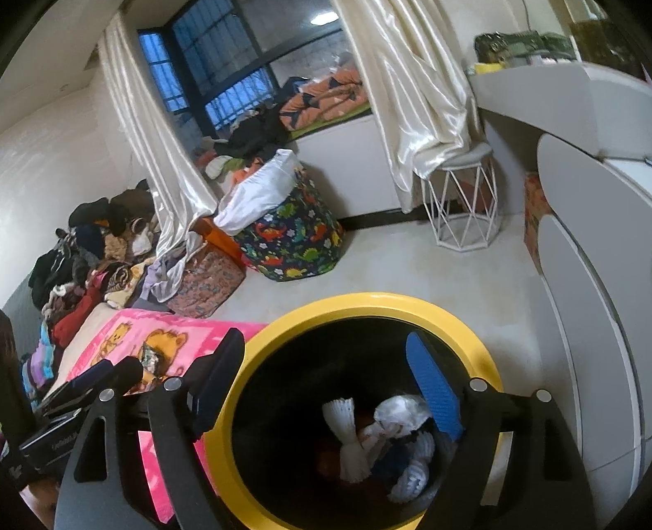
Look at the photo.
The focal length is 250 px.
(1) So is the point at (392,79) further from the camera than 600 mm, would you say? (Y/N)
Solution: Y
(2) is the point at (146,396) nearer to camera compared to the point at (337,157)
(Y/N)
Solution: Y
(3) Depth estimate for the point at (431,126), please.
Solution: 902 mm
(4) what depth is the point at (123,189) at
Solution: 1743 mm
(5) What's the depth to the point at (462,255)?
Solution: 1010 mm
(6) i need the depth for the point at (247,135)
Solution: 1377 mm
